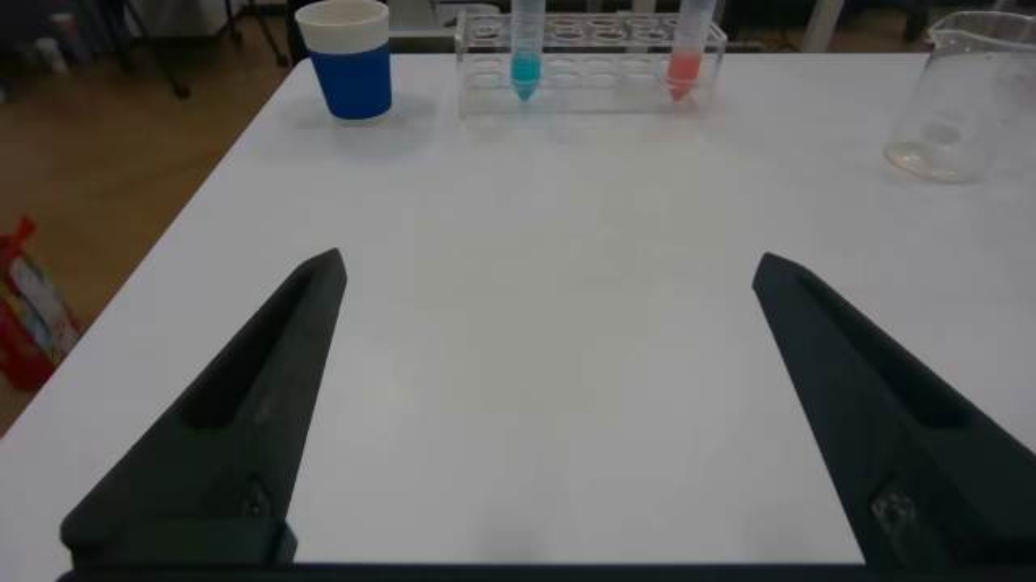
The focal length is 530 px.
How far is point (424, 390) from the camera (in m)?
0.272
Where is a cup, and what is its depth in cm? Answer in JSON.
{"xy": [353, 83], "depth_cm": 45.1}
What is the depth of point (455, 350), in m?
0.291
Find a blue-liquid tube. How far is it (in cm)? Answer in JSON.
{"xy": [526, 25], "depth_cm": 44.9}
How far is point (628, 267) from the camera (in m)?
0.340
